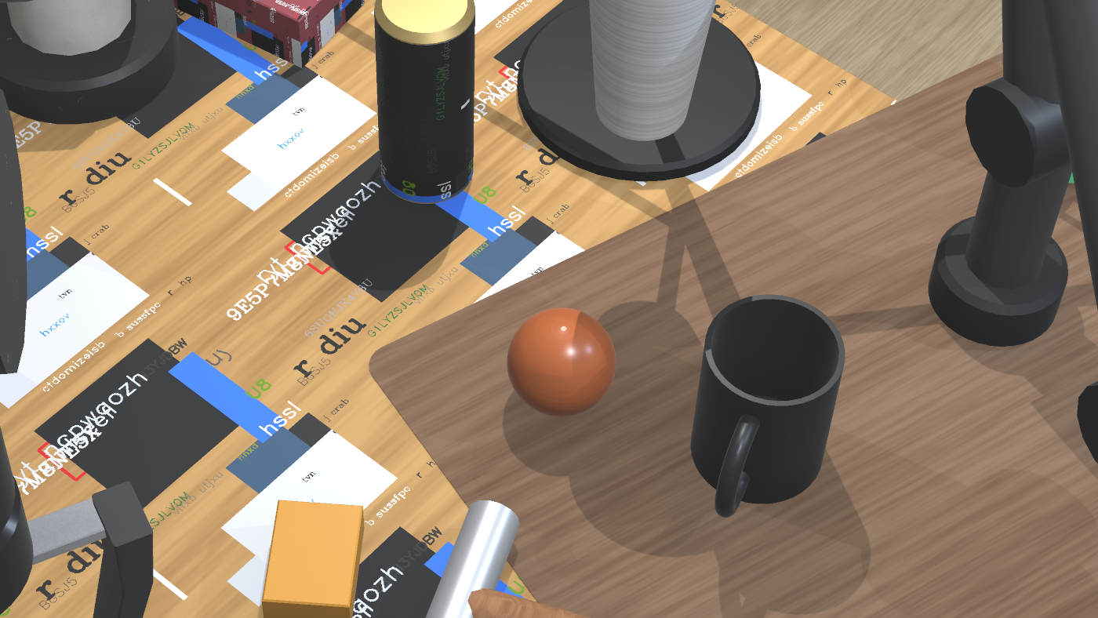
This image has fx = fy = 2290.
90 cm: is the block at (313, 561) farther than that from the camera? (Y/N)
Y.
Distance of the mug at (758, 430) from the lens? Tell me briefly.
About 112.0 cm.
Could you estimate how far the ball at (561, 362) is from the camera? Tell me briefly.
Looks like 115.7 cm.
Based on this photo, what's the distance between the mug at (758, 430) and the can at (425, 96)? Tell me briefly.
About 25.9 cm, straight-line.
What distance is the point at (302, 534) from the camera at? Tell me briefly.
Depth: 112.3 cm.
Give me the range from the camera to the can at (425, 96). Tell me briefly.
Depth: 121.5 cm.
